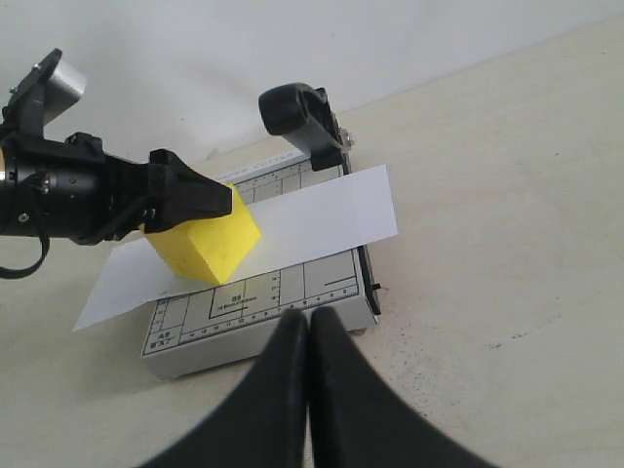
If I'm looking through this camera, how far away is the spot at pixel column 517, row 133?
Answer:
46.8 centimeters
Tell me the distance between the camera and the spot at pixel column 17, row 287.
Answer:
58.7 centimeters
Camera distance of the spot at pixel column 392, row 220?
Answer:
36.9 centimeters
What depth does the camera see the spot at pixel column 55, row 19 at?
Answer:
53.9 centimeters
